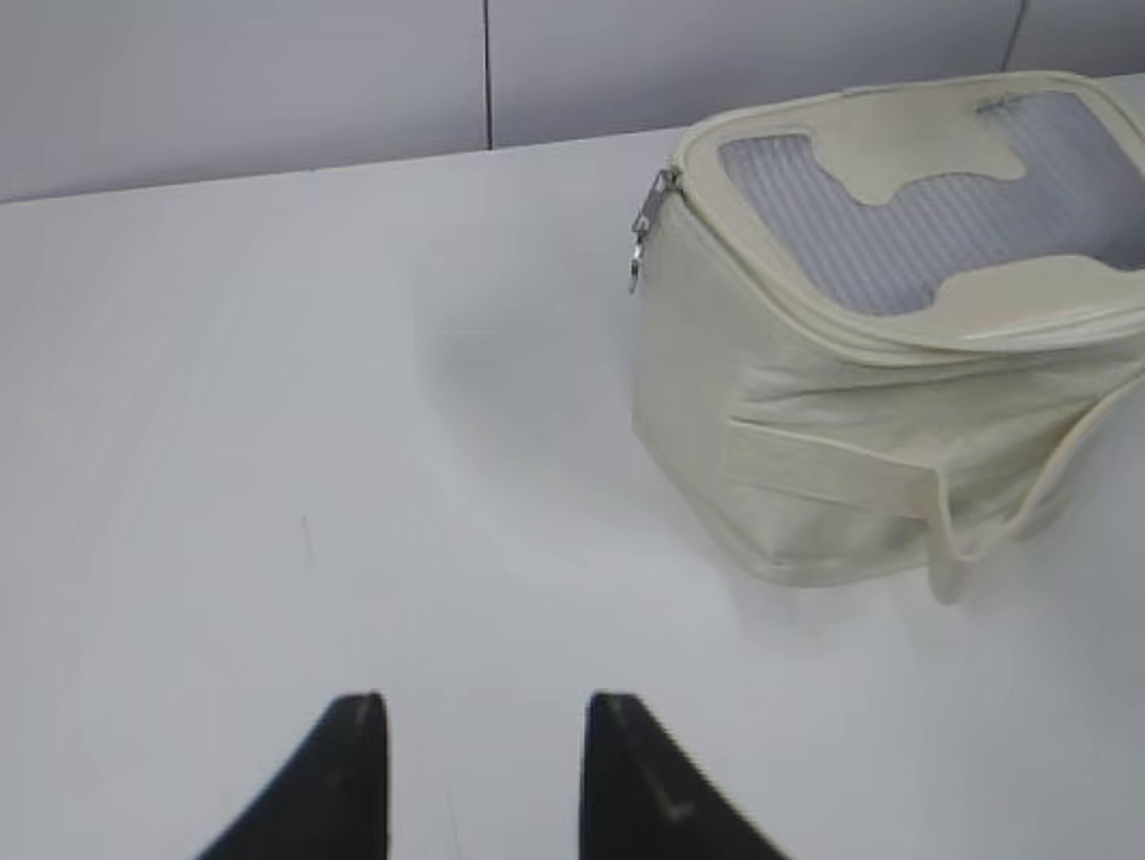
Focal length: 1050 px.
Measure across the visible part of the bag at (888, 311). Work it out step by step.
Actual span ≈ 19.7 cm
Edge pixels: (888, 87), (888, 572)
Span in pixels = 572 - 87 = 485 px
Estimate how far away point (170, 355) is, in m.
0.568
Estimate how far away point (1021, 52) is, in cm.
74.1
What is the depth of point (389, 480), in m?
0.496
